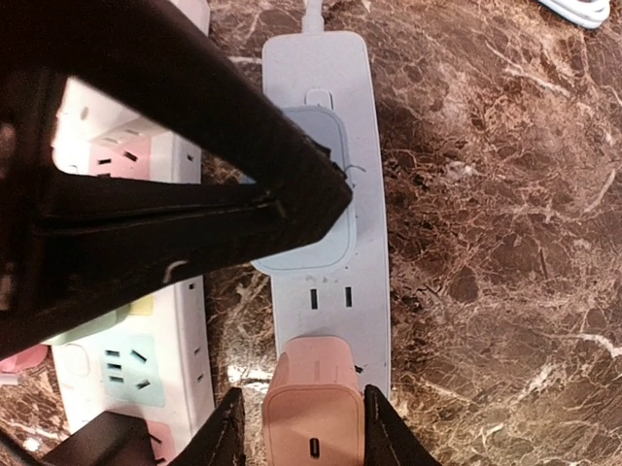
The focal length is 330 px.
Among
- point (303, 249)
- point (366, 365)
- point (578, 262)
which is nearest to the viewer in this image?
point (303, 249)

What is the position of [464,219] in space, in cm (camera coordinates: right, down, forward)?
(7.6, -0.7, 14.4)

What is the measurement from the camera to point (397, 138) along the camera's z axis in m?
0.15

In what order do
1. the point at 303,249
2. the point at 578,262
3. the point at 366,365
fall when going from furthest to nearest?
1. the point at 578,262
2. the point at 366,365
3. the point at 303,249

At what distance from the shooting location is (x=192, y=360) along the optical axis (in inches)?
5.05

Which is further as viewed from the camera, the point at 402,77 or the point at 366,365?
the point at 402,77

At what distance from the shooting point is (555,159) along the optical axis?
5.56 inches

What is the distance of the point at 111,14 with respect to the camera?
2.0cm

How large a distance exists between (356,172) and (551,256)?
0.12 m

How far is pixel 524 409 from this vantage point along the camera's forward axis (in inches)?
5.51

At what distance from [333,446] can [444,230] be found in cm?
10.6

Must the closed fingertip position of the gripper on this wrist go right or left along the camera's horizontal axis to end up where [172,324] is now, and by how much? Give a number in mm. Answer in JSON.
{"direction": "left", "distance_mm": 51}

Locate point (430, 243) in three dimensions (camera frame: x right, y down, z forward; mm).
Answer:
(59, 4, 145)

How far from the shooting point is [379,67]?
5.82 inches

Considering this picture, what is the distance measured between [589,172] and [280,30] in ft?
0.62

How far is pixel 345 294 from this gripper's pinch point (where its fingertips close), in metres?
0.04

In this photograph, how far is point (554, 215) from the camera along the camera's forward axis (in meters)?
0.14

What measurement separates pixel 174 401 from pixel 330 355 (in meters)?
0.07

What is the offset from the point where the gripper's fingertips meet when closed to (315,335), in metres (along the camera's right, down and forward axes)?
(0.005, -0.014, 0.027)

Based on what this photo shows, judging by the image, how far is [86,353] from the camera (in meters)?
0.12

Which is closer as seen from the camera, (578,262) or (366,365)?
(366,365)

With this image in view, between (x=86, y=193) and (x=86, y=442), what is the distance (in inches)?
4.30

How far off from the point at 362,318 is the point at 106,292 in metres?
0.09

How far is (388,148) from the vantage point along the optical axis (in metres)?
0.15

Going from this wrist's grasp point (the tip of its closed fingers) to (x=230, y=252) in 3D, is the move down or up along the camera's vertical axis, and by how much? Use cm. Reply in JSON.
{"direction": "up", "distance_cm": 4.8}

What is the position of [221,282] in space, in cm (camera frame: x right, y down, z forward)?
(-3.8, 2.2, 15.1)

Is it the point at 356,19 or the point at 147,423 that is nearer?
the point at 147,423
